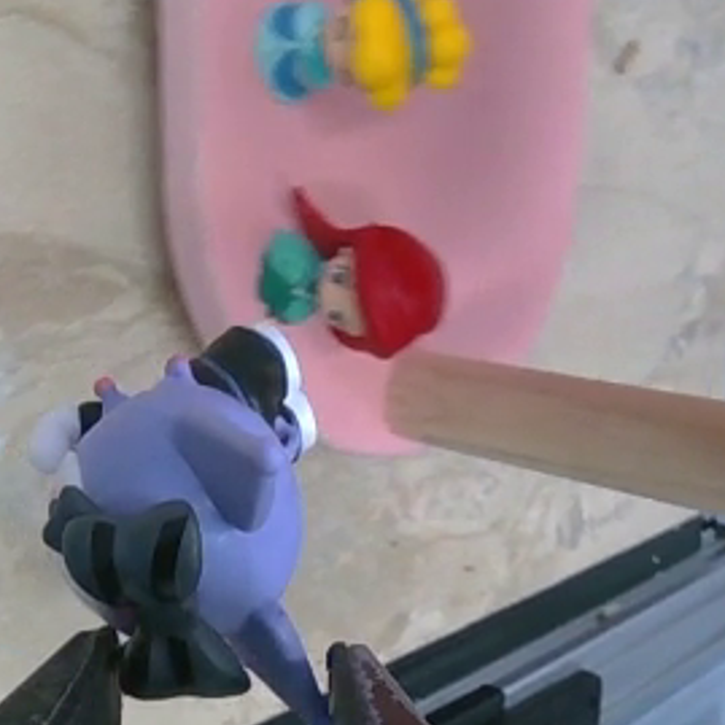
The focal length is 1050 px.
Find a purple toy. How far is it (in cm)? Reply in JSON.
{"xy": [176, 518], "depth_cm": 12.8}
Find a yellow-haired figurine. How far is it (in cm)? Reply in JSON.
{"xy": [386, 44], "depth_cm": 25.2}
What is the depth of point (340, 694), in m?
0.120
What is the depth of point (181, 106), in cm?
27.8
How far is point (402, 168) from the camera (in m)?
0.329
